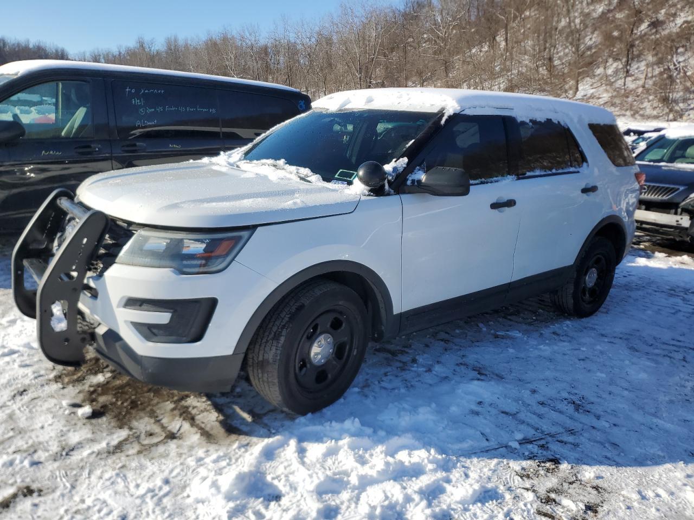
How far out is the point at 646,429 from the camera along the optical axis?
10.7ft

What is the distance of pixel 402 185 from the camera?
3.29 meters

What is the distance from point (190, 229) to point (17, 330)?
2.26m

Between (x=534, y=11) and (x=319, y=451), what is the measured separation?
3746 cm

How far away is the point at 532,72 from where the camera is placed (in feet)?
98.8

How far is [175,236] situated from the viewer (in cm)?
259

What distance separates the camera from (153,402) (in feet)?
10.5

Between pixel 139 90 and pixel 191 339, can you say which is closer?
pixel 191 339

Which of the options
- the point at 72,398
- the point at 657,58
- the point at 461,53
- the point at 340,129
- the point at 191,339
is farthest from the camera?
the point at 461,53

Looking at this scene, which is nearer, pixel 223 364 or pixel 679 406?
pixel 223 364

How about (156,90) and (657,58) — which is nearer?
(156,90)

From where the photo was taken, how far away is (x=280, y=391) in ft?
9.55

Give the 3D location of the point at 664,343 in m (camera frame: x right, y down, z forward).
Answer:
(2.62, 0.69, 4.54)

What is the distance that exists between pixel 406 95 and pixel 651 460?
2718mm

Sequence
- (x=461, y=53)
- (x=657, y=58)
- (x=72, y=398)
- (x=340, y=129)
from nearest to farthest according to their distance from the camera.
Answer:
(x=72, y=398), (x=340, y=129), (x=657, y=58), (x=461, y=53)

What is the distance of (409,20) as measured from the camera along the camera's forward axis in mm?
32406

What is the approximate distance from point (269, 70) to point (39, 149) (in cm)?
3016

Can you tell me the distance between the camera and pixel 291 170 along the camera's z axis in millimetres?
3533

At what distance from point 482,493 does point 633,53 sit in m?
30.8

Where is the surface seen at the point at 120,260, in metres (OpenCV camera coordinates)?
(-1.09, 0.00, 2.66)

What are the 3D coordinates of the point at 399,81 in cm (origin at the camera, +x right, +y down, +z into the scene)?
(283, -958, 2956)

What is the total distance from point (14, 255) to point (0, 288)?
2058mm

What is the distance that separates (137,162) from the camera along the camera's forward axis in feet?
19.9
